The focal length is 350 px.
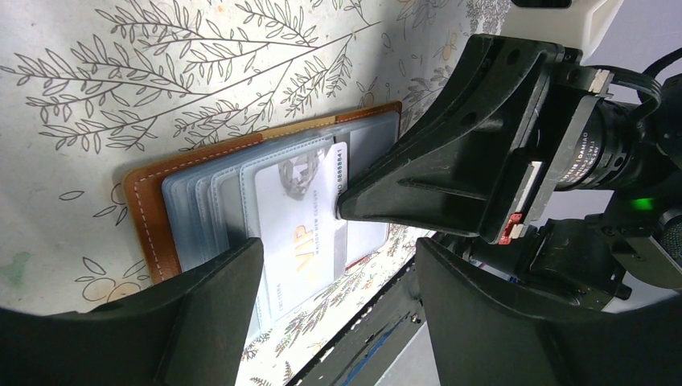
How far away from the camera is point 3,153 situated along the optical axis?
92 mm

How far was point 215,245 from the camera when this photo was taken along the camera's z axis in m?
0.148

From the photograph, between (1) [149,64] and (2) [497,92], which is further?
(2) [497,92]

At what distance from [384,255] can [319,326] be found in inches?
3.00

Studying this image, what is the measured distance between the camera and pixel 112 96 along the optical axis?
10.6cm

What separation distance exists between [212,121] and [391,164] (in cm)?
8.9

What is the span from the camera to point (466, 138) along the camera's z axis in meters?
0.176

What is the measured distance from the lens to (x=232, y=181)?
0.138 metres

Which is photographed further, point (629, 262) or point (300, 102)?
point (629, 262)

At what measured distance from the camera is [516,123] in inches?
6.53

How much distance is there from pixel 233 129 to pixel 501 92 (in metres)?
0.121

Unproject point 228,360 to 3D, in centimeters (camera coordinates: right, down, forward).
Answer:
(-3.6, 5.2, 10.9)

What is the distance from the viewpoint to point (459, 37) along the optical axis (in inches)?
9.92

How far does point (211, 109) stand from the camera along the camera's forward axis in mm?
131

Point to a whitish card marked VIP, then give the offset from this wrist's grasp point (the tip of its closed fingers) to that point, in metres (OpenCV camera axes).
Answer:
[298, 232], offset (-0.020, 0.000, 0.028)

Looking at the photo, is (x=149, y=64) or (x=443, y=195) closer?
(x=149, y=64)

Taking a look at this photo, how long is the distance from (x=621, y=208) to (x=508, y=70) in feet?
0.477

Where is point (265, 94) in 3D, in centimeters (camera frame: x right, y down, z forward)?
(-3.3, -4.3, 14.6)
